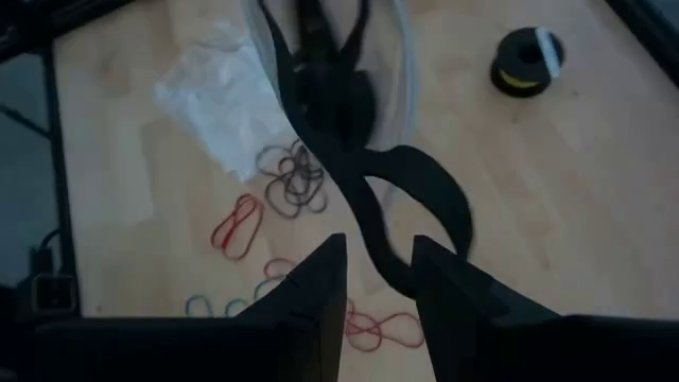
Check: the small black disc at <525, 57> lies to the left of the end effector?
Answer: no
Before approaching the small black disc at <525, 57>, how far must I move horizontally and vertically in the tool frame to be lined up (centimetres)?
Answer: right: 18.6 centimetres / up: 6.2 centimetres
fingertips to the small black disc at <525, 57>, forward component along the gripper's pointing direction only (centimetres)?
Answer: 30.1 centimetres
